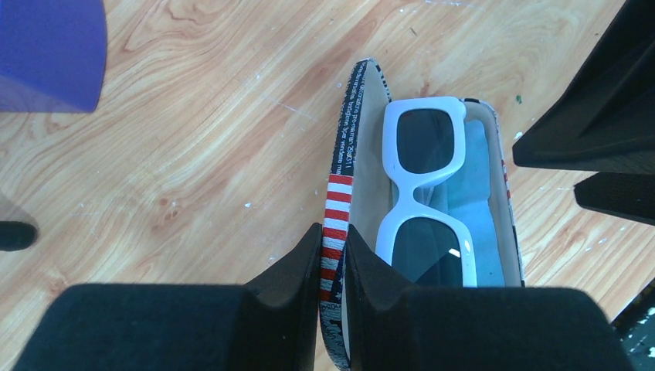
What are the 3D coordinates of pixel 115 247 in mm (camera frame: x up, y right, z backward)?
(-41, -150, -228)

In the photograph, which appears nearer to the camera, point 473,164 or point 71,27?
point 473,164

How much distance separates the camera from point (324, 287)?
0.401 ft

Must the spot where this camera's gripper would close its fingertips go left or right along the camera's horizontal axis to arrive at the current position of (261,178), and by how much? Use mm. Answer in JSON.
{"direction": "left", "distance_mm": 49}

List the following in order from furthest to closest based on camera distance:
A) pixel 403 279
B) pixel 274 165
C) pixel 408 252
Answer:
pixel 274 165 → pixel 408 252 → pixel 403 279

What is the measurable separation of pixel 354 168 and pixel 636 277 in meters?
0.232

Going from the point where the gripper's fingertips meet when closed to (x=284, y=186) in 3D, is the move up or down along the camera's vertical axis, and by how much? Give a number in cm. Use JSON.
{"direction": "up", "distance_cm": 2.0}

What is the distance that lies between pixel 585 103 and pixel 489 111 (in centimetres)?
8.2

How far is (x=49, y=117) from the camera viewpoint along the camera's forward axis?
22.9 centimetres

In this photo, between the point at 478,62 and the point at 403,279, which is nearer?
the point at 403,279

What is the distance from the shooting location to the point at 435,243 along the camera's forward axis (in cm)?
16.0

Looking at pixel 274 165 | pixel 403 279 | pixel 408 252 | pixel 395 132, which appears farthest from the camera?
pixel 274 165

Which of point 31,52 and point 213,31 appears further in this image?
point 213,31

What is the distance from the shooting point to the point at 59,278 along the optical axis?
0.227 metres

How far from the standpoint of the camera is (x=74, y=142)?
22.9 cm

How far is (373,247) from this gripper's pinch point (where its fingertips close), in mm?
26

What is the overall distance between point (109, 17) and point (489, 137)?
26.5cm

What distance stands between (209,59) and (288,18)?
6.2 cm

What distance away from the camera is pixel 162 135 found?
0.230 metres

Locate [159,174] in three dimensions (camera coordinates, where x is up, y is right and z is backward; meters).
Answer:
(0.010, -0.120, -0.229)

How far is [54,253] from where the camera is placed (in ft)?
0.745

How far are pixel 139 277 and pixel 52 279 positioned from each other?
0.060 meters

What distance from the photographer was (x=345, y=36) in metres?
0.232

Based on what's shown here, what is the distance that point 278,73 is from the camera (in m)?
0.231

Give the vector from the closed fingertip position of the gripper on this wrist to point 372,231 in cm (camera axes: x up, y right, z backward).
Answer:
(-0.2, 2.0, -1.3)

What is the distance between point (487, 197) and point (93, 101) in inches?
10.12

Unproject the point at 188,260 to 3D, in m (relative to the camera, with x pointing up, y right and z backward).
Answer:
(-0.049, -0.100, -0.228)
